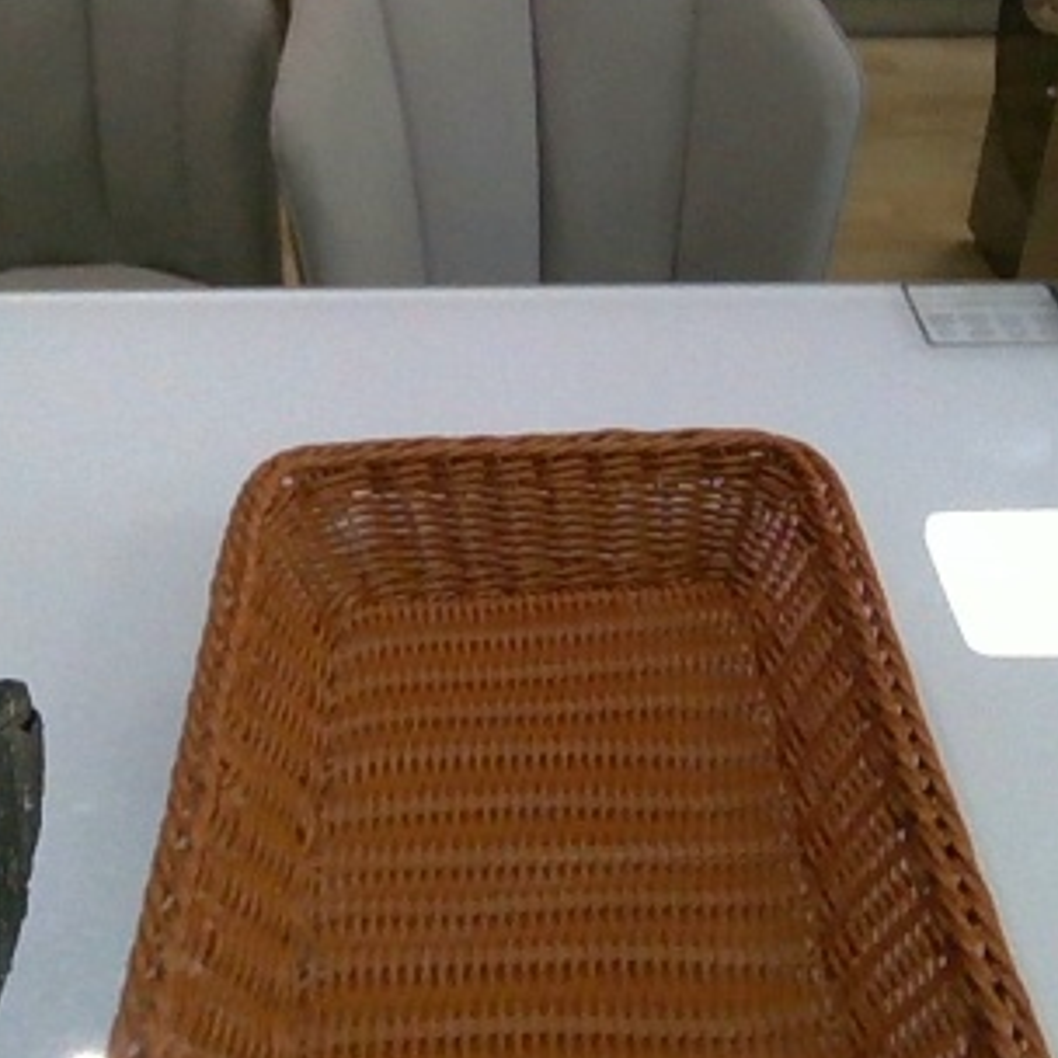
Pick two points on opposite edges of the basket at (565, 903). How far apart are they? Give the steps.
Physical span ≈ 24.0 cm
Opposite edges: (161, 833), (962, 833)
Apparent span = 962 − 161 = 801 px
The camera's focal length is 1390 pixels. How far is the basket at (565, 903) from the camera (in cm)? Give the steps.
Depth = focal length × physical span / apparent span = 1390 × 24.0 / 801 = 41.6 cm
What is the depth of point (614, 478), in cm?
57.5
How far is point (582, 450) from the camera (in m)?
0.57
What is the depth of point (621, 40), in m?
1.04
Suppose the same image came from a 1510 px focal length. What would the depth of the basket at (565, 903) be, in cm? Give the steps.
Depth = focal length × physical span / apparent span = 1510 × 24.0 / 801 = 45.2 cm
